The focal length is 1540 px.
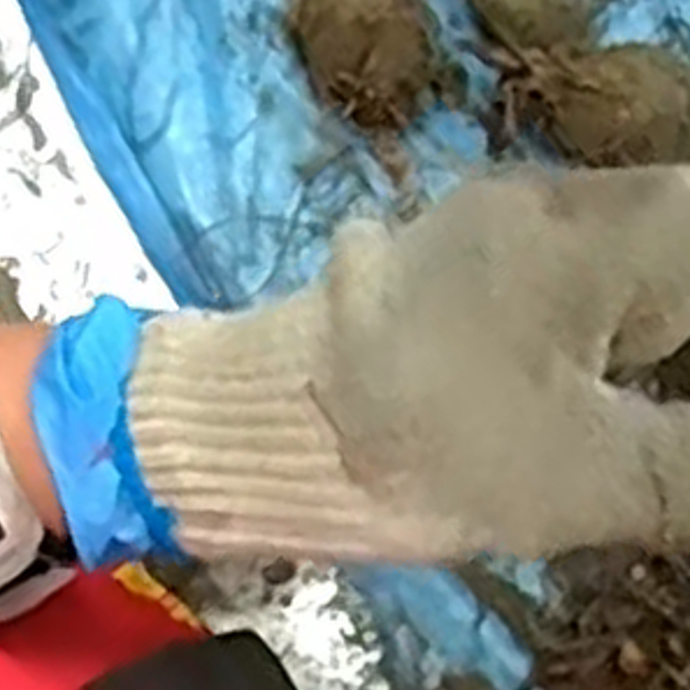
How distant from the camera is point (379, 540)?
0.301 m

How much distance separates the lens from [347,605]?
0.472 m

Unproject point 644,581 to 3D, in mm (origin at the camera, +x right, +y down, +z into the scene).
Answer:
(90, 71, 464)

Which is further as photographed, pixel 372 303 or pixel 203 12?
pixel 203 12

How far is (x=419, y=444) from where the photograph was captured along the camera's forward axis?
0.951 feet

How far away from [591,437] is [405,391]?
3.6 centimetres

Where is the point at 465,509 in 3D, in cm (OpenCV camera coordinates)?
(2.3, 3.1, 29.6)

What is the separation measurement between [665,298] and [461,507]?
5.6cm

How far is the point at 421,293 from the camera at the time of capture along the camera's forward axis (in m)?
0.289

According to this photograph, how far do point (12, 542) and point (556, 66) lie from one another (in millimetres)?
233

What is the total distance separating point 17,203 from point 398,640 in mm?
182

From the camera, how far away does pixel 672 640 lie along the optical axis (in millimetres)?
455

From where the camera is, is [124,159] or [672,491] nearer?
[672,491]

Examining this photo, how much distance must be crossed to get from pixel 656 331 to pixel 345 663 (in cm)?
21.2

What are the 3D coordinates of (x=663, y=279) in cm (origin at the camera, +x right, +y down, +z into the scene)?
(5.9, -1.2, 28.3)

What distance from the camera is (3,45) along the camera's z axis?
19.75 inches

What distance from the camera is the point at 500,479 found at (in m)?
0.293

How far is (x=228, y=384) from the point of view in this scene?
30.5 centimetres

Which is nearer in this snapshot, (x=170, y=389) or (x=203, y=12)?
(x=170, y=389)

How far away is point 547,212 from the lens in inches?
11.23

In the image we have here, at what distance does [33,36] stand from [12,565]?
0.780 feet
